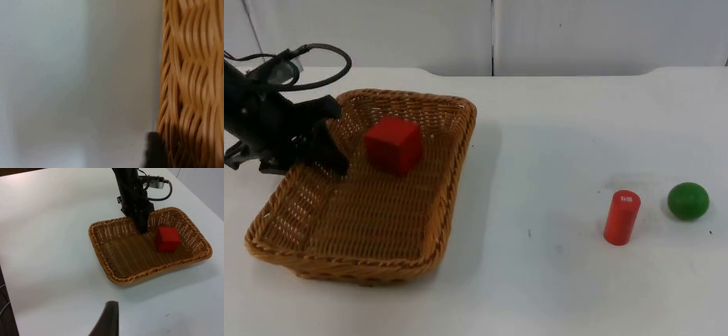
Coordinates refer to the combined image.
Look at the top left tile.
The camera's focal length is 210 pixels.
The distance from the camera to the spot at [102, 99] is 122 millimetres.
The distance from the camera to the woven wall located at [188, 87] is 92 millimetres.
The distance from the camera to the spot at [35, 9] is 100 millimetres.
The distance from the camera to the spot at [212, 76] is 79 millimetres.
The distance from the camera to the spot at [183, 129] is 96 millimetres.
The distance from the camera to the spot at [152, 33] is 127 millimetres.
